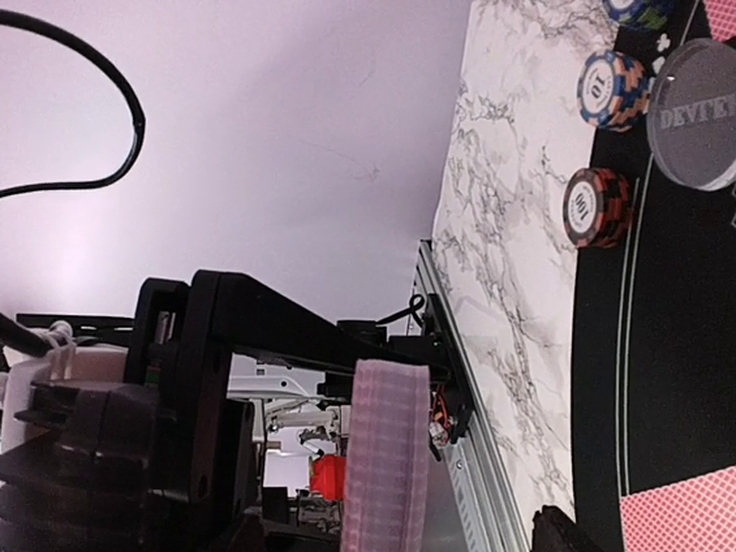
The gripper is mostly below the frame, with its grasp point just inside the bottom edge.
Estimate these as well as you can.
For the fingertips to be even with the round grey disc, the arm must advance 8.5 centimetres.
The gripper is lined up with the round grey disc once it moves 11.5 centimetres right and 9.5 centimetres up.
